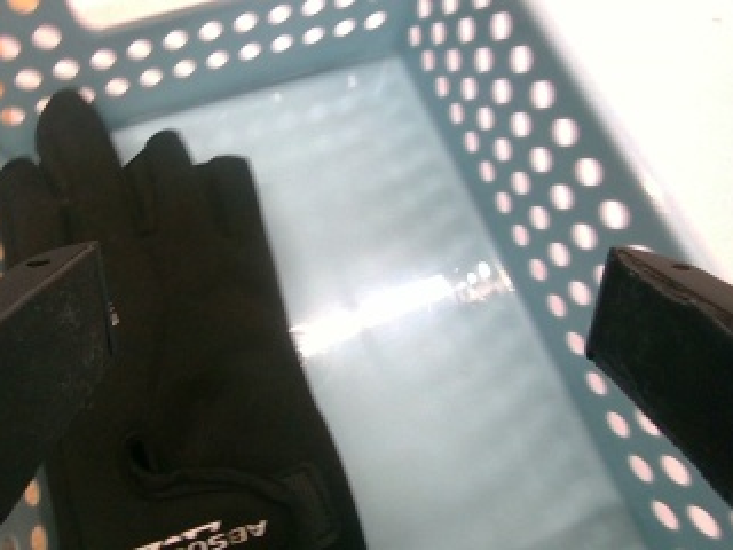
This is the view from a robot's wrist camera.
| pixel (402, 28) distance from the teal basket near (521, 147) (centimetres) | 9.0 |
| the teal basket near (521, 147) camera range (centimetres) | 18.5 |
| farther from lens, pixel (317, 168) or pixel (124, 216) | pixel (317, 168) |
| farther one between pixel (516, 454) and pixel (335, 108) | pixel (335, 108) |
